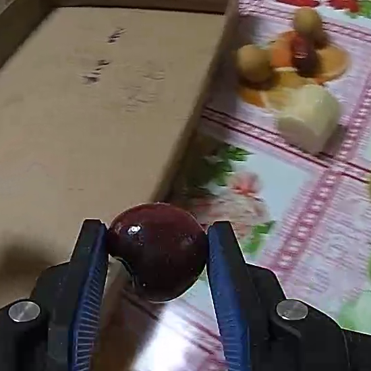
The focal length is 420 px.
What width must the gripper clear to close on the shiny dark-red plum @ column 158, row 250? Give it in inches. Leave out the unit.
1.0
Looking at this photo, what's the depth of the shiny dark-red plum @ column 158, row 250? Give it in inches. Leave out the unit.
4.5
